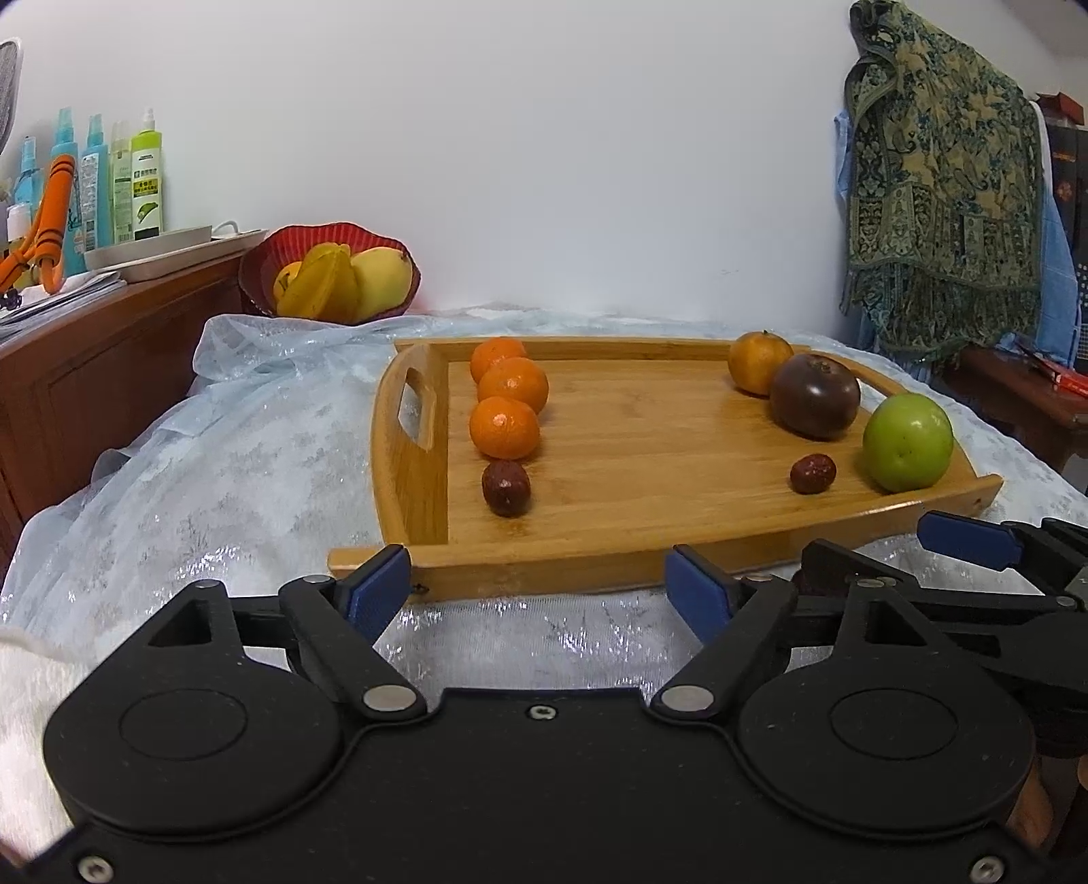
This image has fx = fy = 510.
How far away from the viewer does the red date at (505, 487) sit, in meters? ~0.219 meters
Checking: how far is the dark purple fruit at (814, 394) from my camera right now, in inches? ~11.4 inches
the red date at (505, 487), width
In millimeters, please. ~22 millimeters
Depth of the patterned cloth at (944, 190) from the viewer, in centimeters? ~59.2 centimeters
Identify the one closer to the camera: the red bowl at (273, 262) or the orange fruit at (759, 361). the orange fruit
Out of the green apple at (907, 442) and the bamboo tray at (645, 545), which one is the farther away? the green apple
